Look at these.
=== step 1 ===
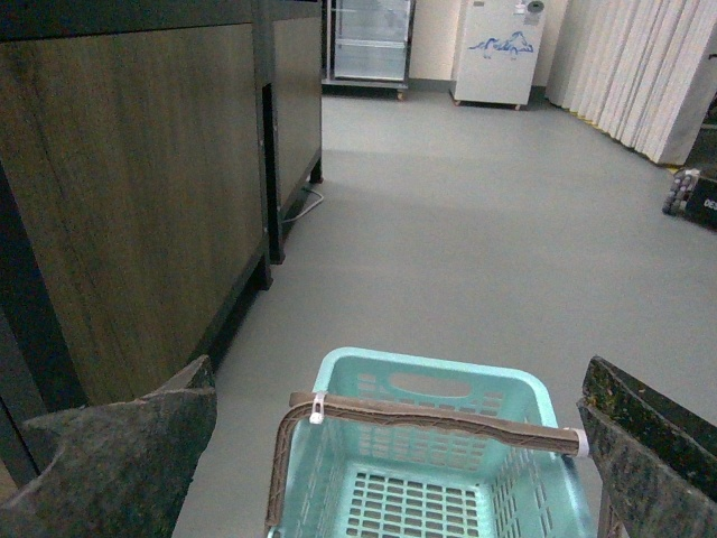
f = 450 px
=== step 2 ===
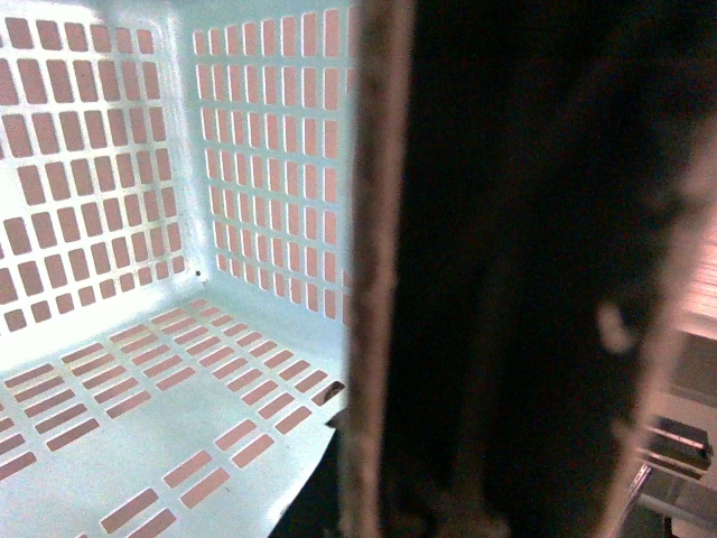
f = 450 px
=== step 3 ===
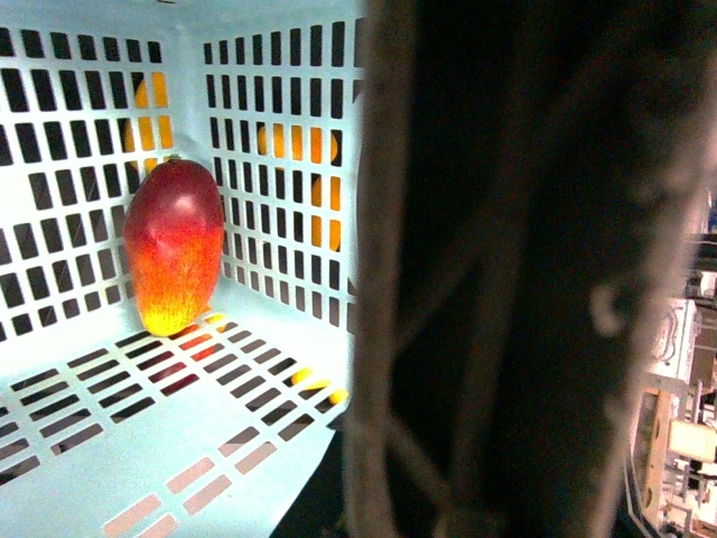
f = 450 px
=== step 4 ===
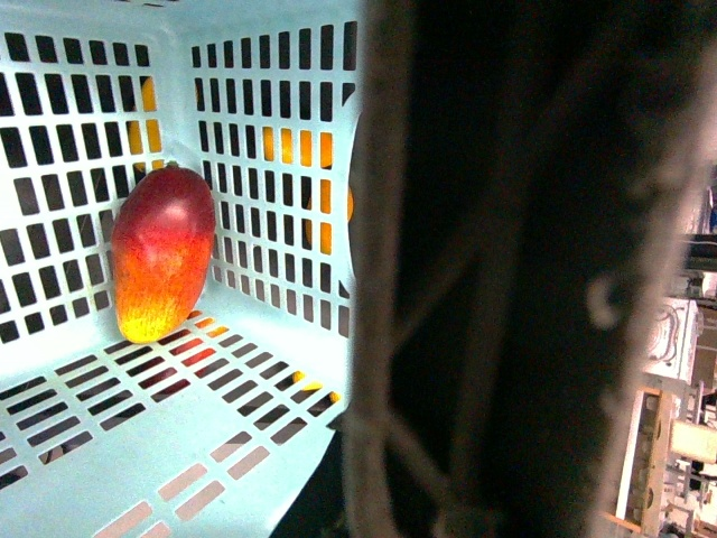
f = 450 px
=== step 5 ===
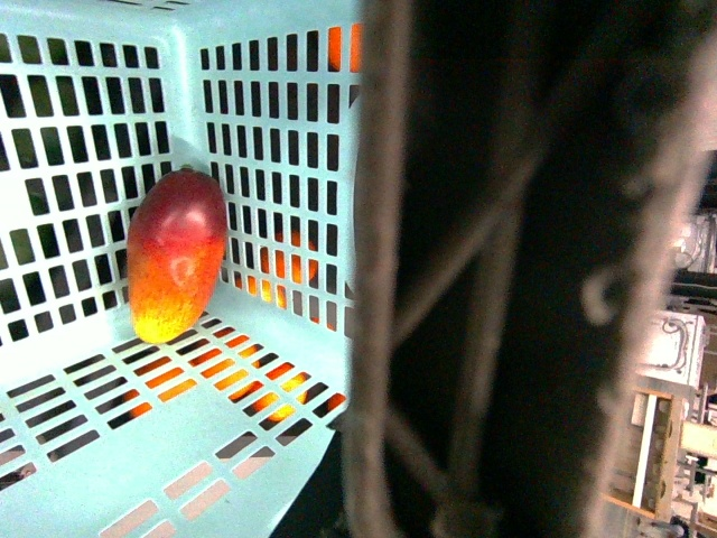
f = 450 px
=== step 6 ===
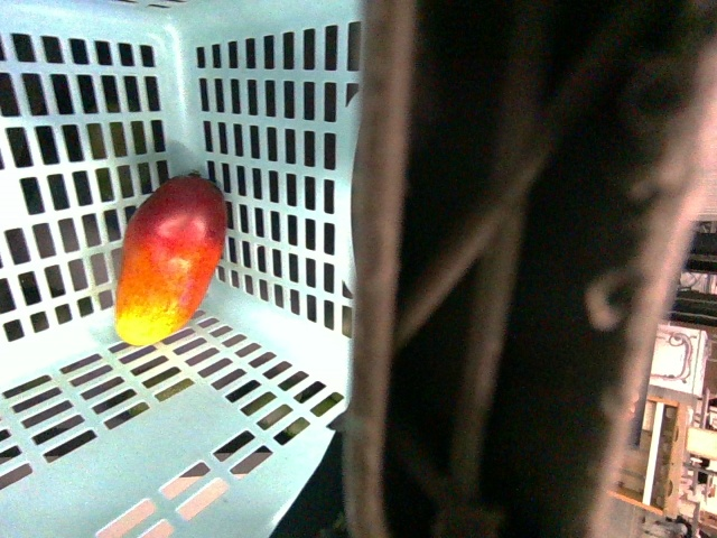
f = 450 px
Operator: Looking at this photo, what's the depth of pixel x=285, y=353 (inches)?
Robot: 12.0 inches.
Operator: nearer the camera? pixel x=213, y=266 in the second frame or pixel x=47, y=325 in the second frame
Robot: Pixel x=47, y=325 in the second frame.
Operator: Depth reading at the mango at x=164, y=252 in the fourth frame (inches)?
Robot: 10.8 inches.
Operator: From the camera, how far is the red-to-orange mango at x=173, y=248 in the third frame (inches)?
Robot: 10.8 inches.
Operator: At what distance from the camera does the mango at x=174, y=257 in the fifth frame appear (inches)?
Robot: 10.9 inches.
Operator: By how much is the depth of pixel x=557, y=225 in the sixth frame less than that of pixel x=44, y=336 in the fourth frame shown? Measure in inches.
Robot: 8.6 inches.
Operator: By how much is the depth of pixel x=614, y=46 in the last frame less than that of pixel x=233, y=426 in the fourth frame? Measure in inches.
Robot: 7.8 inches.
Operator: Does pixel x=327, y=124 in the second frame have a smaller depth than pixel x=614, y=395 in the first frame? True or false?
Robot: False.
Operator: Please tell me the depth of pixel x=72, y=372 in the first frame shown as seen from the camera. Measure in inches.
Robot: 16.0 inches.
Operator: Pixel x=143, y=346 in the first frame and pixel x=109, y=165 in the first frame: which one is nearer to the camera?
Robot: Pixel x=109, y=165 in the first frame.
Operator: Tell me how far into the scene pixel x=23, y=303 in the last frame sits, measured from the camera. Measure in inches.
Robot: 10.7 inches.
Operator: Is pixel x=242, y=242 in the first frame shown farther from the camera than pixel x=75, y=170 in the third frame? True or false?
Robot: True.
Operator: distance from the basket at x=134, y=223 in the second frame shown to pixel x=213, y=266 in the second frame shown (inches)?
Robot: 2.4 inches.
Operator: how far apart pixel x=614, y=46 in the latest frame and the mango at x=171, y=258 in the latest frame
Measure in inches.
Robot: 10.3 inches.
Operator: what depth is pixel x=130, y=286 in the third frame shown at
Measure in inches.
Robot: 11.9 inches.
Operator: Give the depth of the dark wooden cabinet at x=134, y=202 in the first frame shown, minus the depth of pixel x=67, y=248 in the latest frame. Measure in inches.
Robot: 8.9 inches.
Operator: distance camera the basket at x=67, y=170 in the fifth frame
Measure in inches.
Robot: 10.0 inches.
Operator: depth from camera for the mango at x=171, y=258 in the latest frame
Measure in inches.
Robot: 10.8 inches.
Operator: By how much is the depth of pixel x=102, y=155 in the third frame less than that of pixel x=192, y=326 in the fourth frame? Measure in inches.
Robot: 2.5 inches.
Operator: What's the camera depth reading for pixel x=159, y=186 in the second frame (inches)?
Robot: 11.8 inches.
